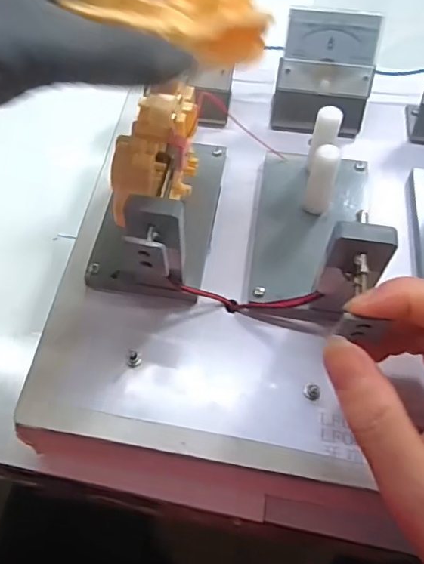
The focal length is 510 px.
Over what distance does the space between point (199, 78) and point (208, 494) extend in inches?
10.67

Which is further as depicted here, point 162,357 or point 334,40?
point 334,40

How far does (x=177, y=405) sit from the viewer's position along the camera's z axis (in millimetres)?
280

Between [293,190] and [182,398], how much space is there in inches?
5.83

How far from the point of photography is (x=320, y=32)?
0.335 m

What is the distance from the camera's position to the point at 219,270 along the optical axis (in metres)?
0.319

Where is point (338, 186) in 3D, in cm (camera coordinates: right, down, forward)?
(8.4, -6.4, 34.1)

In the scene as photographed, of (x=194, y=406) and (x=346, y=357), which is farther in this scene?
(x=194, y=406)

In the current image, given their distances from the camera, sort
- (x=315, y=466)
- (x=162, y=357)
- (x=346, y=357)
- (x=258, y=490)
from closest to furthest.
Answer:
(x=346, y=357)
(x=315, y=466)
(x=162, y=357)
(x=258, y=490)

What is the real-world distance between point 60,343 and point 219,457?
106 millimetres

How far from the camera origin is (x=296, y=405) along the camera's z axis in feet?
0.907

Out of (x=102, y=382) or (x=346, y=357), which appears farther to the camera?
(x=102, y=382)

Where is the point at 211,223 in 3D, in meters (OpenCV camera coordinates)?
(-0.001, -0.039, 0.335)

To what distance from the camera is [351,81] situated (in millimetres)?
346

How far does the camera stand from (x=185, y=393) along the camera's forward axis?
0.928 ft

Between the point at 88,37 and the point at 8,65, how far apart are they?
2.9cm

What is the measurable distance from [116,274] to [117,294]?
12 millimetres

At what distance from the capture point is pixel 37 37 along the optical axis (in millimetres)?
163

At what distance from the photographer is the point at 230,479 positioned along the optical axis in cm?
32.8

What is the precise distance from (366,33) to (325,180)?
0.115 meters

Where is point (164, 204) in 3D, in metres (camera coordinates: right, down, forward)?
(-0.023, -0.037, 0.239)

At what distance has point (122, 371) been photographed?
0.941ft

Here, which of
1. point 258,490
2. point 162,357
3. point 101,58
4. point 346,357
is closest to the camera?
point 101,58
